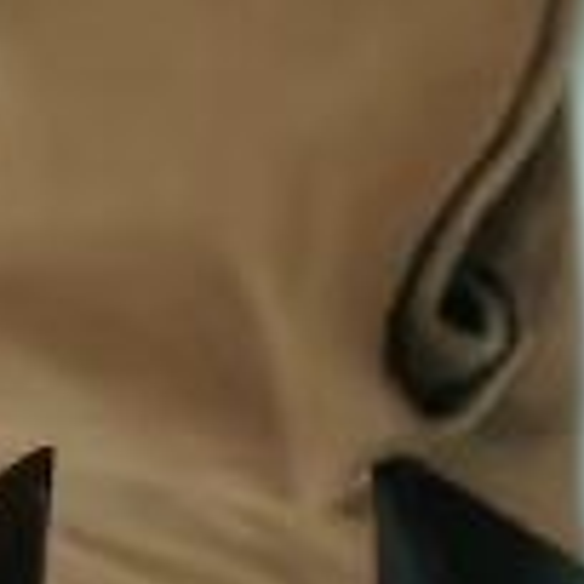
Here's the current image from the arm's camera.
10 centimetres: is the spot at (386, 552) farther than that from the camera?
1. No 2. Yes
2. Yes
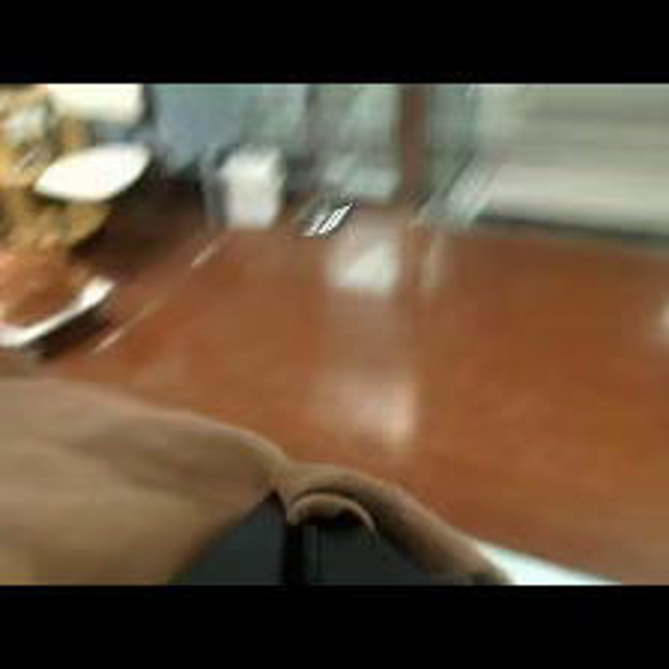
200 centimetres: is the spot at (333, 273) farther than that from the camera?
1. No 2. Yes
1. No
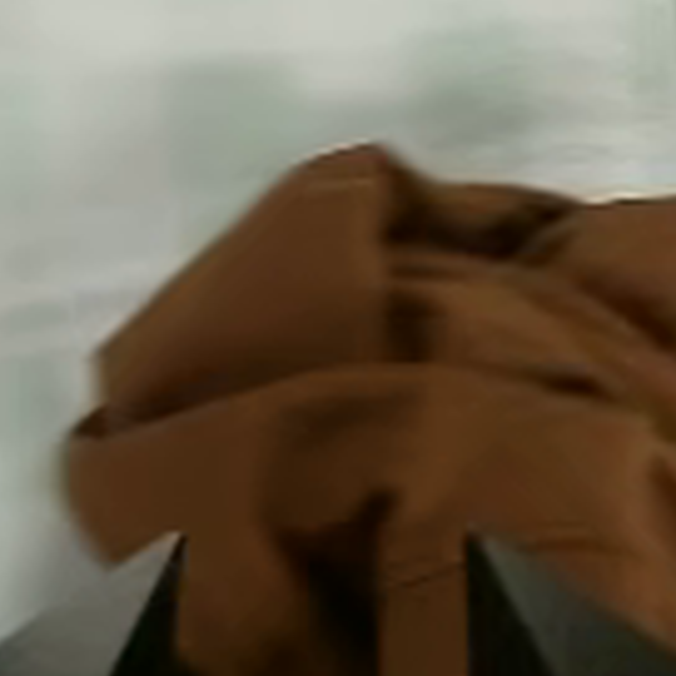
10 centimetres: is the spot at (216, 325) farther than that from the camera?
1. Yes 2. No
1. Yes
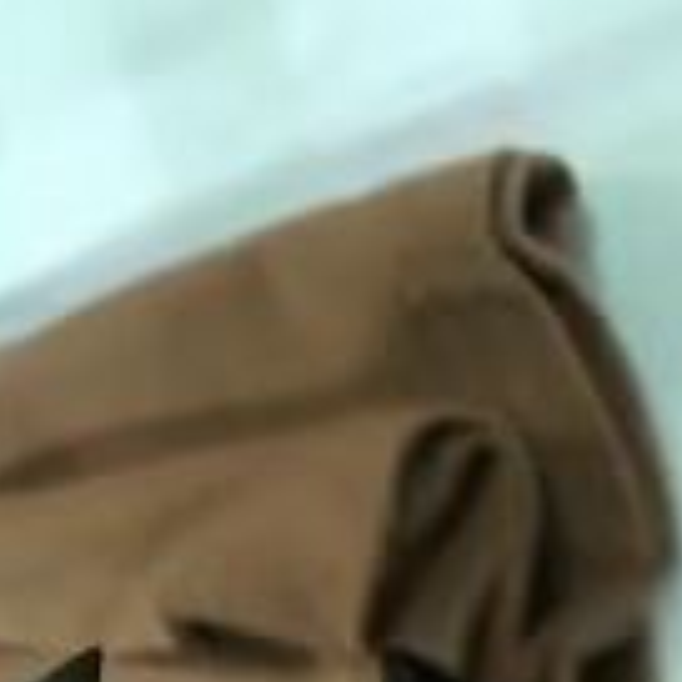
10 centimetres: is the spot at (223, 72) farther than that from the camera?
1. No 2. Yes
2. Yes
